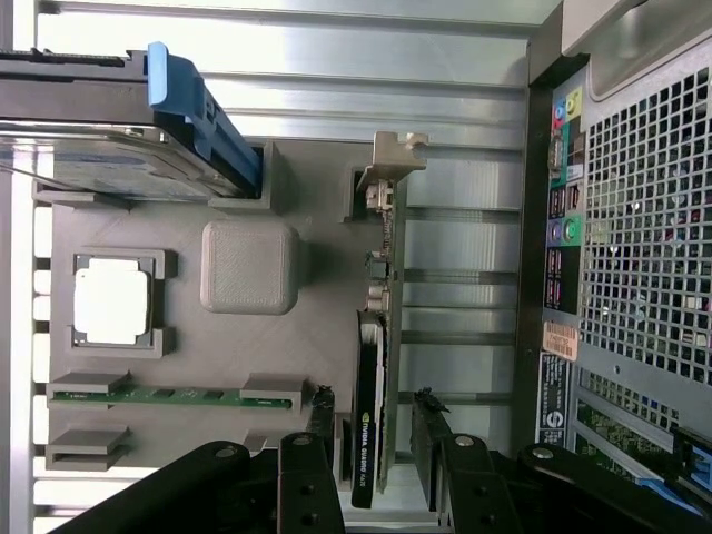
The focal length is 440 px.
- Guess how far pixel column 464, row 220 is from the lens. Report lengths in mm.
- 283 mm
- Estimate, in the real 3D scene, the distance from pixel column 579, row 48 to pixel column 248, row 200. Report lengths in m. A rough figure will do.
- 0.19 m
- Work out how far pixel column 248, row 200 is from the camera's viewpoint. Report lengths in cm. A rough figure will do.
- 23 cm
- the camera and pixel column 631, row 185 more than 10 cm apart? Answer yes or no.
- yes
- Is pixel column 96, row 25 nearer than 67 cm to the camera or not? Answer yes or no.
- yes
